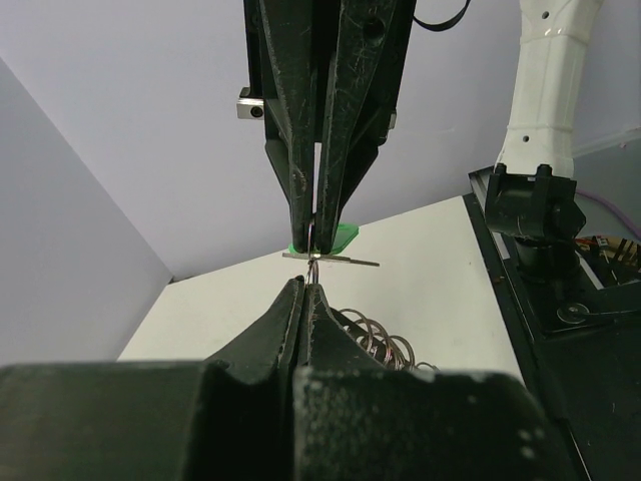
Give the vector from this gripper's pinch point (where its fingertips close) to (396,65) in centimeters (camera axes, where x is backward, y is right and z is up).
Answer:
(-2.3, 3.9, 9.6)

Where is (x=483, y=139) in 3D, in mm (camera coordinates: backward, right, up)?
(-706, 297, 189)

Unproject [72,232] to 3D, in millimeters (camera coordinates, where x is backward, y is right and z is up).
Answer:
(-769, -485, 24)

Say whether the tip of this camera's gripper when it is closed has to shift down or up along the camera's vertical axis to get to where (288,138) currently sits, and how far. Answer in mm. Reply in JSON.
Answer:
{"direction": "up", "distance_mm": 55}

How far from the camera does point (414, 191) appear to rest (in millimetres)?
783

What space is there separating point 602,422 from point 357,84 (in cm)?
37.3

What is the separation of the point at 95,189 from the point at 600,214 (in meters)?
0.929

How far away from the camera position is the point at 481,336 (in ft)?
1.513

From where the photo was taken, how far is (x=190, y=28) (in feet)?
2.165

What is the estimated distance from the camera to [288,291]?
13.3 centimetres

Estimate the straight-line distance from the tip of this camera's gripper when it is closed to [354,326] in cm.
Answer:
41.7

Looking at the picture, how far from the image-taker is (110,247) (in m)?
0.848

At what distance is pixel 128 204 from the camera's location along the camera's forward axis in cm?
89.2

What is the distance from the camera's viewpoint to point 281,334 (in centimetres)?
9.4

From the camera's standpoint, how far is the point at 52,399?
32 mm

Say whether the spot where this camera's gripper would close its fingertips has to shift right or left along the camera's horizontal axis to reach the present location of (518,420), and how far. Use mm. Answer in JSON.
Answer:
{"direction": "right", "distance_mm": 21}

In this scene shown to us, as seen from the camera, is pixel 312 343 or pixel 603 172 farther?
pixel 603 172

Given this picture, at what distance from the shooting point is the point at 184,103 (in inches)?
29.07

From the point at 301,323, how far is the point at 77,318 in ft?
2.579

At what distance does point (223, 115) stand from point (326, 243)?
2.201 ft

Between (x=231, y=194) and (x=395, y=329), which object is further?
(x=231, y=194)

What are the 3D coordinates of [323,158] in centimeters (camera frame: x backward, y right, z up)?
(-14.1, 0.2, 3.1)

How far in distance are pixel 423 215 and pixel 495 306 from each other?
26.3cm

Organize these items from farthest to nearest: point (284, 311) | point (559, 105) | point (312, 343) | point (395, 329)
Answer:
point (395, 329) → point (559, 105) → point (284, 311) → point (312, 343)

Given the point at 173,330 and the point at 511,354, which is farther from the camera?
the point at 173,330

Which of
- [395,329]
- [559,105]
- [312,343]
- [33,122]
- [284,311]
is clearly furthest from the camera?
[33,122]

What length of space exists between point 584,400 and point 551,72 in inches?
12.31
